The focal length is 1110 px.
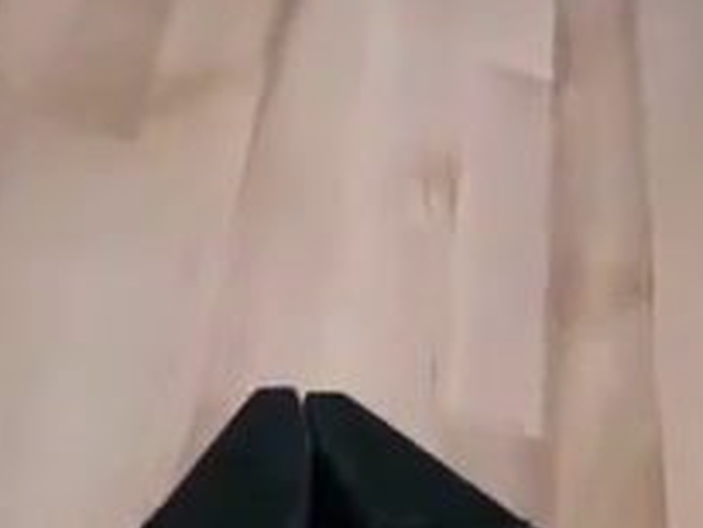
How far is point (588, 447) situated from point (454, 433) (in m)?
0.055

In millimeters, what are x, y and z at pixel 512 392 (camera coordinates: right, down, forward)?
(61, 50, 446)

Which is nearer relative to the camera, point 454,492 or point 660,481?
point 454,492

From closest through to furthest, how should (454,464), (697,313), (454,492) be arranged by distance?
(454,492) < (454,464) < (697,313)

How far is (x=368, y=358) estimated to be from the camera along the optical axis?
431 millimetres

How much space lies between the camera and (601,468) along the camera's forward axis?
17.39 inches

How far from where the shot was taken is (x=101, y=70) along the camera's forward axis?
463 mm

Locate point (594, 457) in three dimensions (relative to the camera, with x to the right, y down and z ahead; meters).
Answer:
(0.092, 0.074, 0.443)

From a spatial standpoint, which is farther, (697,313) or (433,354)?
(697,313)

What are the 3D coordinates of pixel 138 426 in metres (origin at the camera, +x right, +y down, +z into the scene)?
(-0.075, 0.057, 0.385)

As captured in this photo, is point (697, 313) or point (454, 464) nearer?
point (454, 464)

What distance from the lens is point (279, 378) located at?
414mm

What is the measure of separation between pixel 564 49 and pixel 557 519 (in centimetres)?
24.6

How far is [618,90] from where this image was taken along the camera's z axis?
561mm

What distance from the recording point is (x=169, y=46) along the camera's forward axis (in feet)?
1.584

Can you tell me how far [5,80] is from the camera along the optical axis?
44.3 centimetres

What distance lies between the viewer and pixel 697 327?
0.496 m

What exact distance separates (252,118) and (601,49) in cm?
19.7

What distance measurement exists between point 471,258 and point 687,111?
0.165m

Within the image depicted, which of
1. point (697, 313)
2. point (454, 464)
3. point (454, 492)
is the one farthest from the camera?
point (697, 313)

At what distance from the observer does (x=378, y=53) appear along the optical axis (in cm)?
52.1

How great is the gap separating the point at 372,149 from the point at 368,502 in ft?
1.354

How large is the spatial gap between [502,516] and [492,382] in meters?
0.368
